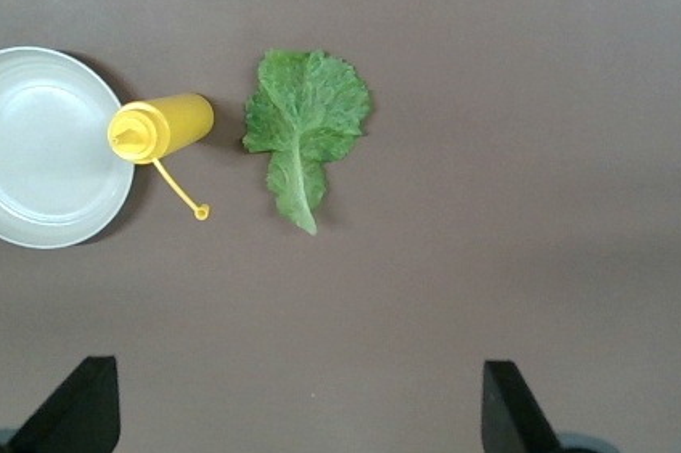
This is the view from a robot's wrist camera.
If this photo were flipped top-to-bottom, on which side would the yellow squeeze bottle located at (153, 129) appear, left or right?

left

If the wrist camera were rolled a full turn about its viewing axis before the shot, which side of the leaf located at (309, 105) would the yellow squeeze bottle located at (153, 129) appear on, right or left?

left

